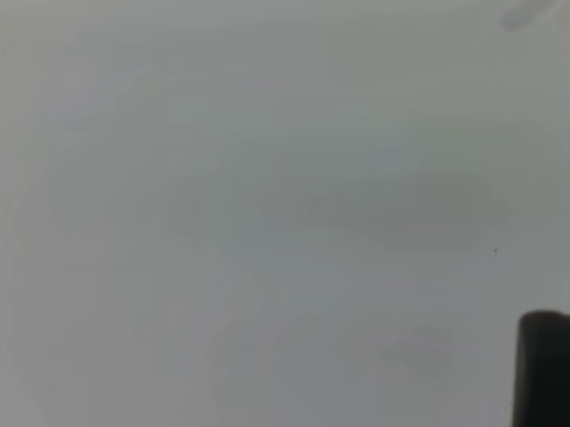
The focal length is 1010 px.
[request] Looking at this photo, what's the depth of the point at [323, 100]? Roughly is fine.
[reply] 21 inches
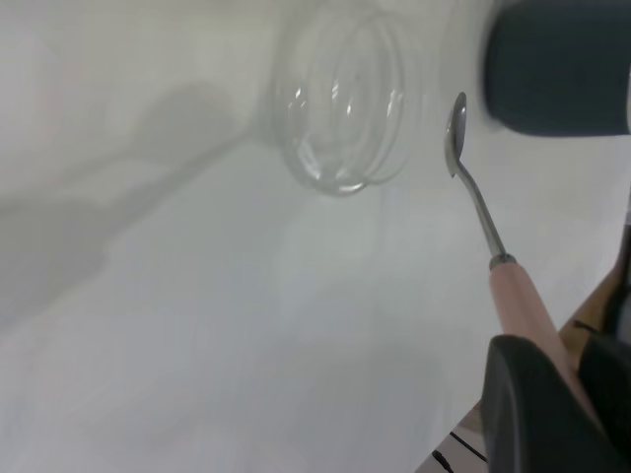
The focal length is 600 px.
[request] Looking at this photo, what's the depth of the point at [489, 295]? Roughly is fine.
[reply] 19 inches
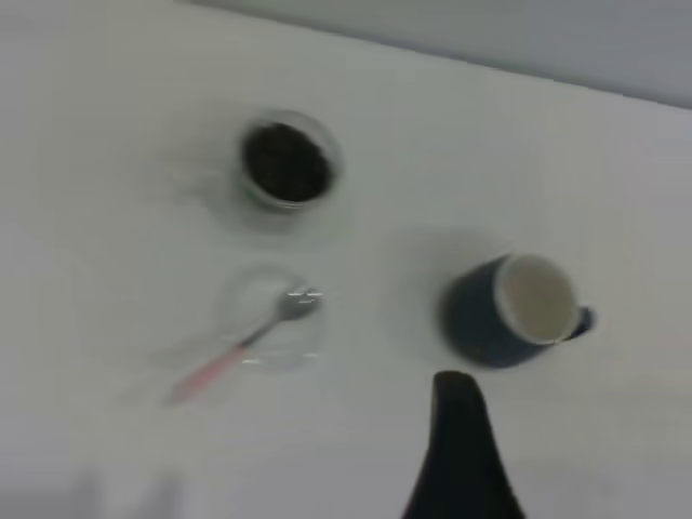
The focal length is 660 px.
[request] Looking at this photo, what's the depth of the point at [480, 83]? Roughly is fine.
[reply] 29 inches
